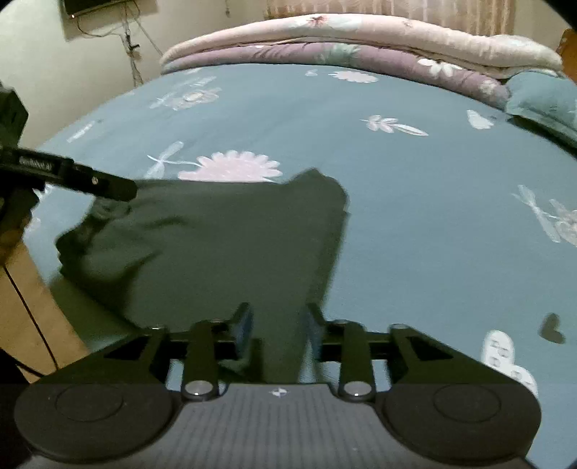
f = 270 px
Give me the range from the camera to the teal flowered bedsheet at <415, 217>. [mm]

The camera is 267 mm from the teal flowered bedsheet at <415, 217>.

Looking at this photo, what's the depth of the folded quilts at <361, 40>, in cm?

Depth: 67.5 cm.

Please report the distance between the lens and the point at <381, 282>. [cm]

It's about 22.0 cm away.

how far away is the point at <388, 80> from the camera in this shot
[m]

I'd estimate 0.645 m.

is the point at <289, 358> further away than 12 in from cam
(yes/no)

No.

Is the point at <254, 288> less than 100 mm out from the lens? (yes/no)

No.

